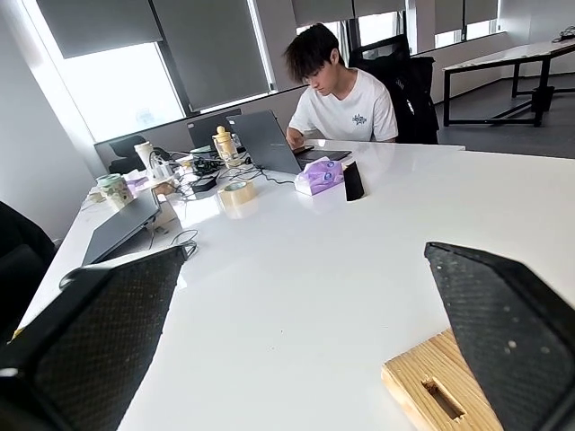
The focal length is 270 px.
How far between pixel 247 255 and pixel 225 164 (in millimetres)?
773

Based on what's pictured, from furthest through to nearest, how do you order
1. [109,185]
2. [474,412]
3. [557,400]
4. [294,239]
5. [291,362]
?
1. [109,185]
2. [294,239]
3. [291,362]
4. [474,412]
5. [557,400]

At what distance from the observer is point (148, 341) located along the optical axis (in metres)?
0.07

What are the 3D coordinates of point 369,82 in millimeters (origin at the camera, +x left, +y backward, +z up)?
(-289, -1080, 596)

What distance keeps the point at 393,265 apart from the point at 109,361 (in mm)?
426

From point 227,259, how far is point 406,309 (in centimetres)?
36.8

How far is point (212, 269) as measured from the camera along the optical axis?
1.841 ft

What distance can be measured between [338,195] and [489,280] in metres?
0.67

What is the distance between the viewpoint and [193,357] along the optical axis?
1.226 feet

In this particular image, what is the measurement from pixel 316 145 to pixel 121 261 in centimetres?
124.0

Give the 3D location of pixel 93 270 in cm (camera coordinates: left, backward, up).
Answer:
(4.9, -6.6, -0.9)

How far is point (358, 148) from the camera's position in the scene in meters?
1.07

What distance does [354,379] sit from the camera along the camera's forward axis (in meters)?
0.30

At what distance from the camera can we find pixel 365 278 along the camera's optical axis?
426 millimetres

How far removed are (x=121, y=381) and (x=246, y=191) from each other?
31.94 inches

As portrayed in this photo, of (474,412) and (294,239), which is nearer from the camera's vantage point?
(474,412)

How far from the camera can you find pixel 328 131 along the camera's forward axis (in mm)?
1247

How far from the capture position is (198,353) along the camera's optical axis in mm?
378

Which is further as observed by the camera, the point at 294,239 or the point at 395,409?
the point at 294,239

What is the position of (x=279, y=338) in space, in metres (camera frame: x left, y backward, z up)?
(0.022, -0.366, -0.142)

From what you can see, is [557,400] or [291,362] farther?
[291,362]

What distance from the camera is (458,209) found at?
1.727 ft

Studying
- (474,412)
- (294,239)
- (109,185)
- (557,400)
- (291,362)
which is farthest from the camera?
(109,185)
